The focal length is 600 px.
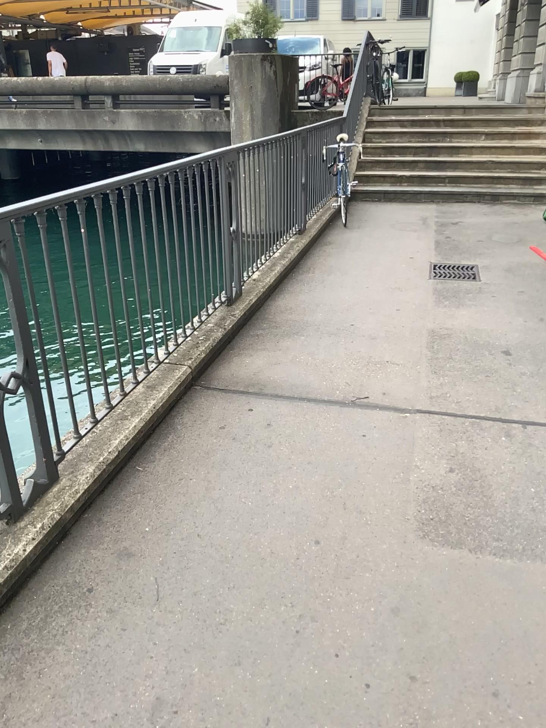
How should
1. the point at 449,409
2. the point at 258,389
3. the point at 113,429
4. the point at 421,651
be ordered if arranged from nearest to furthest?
the point at 421,651 < the point at 113,429 < the point at 449,409 < the point at 258,389

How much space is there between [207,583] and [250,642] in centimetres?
27

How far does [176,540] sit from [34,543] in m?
0.47

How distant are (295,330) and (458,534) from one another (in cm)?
210

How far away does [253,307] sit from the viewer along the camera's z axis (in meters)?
4.53

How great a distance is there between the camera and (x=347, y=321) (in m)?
4.17

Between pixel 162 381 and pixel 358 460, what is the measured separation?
104 centimetres

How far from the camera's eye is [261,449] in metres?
2.71

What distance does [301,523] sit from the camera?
7.35ft

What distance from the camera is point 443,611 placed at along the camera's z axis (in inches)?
73.4

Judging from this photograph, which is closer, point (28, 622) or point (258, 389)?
point (28, 622)

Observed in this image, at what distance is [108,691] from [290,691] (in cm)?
49

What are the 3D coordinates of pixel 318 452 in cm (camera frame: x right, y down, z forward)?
(21, 43, 269)

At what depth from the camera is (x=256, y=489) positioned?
2434 mm

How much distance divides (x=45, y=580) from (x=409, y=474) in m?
1.44

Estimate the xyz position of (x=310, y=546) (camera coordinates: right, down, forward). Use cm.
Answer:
(13, 67, 213)

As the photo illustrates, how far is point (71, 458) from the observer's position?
7.89ft

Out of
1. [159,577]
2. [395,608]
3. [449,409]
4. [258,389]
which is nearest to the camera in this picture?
[395,608]

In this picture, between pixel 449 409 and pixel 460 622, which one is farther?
pixel 449 409

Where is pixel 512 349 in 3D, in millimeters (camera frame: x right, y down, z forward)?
(1472, -38, 3705)

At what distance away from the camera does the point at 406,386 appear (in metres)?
3.26

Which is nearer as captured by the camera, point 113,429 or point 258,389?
point 113,429

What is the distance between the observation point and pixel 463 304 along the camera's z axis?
4477 mm
